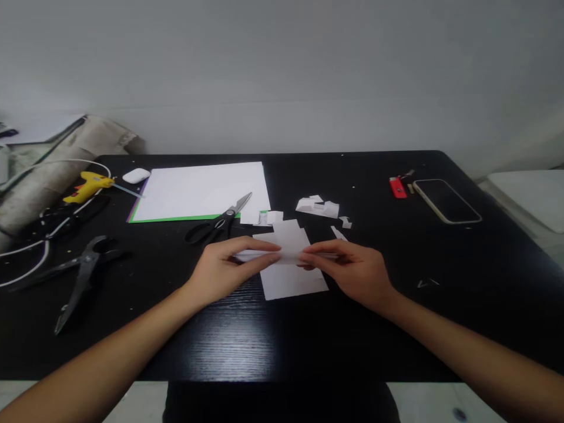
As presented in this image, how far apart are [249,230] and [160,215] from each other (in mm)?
197

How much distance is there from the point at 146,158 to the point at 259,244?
2.726 ft

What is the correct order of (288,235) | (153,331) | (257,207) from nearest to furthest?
(153,331)
(288,235)
(257,207)

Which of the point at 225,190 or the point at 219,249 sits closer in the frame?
the point at 219,249

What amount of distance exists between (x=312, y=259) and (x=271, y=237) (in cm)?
11.6

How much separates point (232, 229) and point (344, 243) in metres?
0.22

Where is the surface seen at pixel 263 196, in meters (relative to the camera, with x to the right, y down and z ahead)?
(-0.044, -0.044, 0.426)

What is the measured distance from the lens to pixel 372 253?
24.6 centimetres

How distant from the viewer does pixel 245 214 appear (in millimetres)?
381

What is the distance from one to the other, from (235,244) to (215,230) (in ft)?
0.47

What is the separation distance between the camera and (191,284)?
227mm

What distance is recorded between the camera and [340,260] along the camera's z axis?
0.911 ft

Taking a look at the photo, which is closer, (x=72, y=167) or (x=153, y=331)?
(x=153, y=331)

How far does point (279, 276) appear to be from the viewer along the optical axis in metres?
0.31

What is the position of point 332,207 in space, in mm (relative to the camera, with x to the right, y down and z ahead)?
(105, -11, 401)

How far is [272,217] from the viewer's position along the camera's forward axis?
1.237 ft

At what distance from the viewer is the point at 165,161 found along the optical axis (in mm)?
778

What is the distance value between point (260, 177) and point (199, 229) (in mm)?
222

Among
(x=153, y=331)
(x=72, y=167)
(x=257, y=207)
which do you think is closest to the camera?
(x=153, y=331)

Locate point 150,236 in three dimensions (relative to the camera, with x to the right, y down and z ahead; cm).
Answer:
(-26.3, 6.6, 35.4)

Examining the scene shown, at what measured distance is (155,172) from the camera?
46.2 centimetres

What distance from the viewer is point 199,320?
53.0cm
